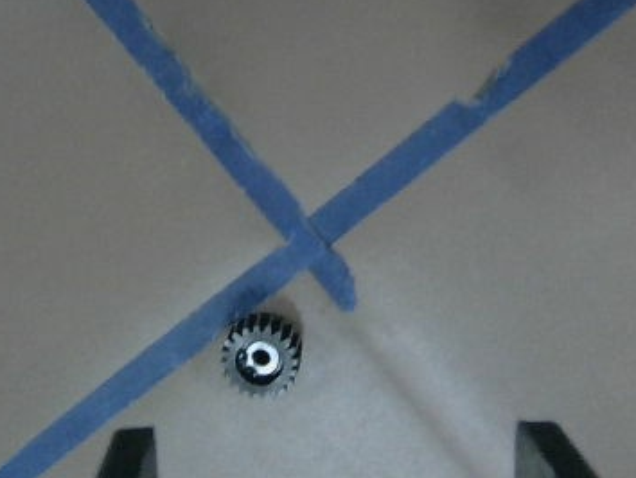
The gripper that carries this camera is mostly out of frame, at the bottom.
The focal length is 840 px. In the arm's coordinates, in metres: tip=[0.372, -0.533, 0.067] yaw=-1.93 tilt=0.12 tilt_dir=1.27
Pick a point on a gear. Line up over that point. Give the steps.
Gear: at (261, 351)
Where the gripper would land: (345, 335)
Gap right in the image ≈ -0.023 m
Gap up in the image ≈ -0.003 m
Image right, in the arm's axes = (cos(yaw), sin(yaw)) = (cos(-1.93), sin(-1.93)) = (-0.352, -0.936)
Image up, in the arm's axes = (-sin(yaw), cos(yaw)) = (0.936, -0.352)
Move = gap right × image right + gap up × image up = -0.023 × (-0.352, -0.936) + (-0.003) × (0.936, -0.352) = (0.005, 0.023) m
Target = tip + move = (0.372, -0.533) + (0.005, 0.023) = (0.377, -0.510) m
Distance to move = √(0.005² + 0.023²) = 0.024 m
Lined up before moving (within 0.02 m)? 0.024 ≥ 0.02, so no
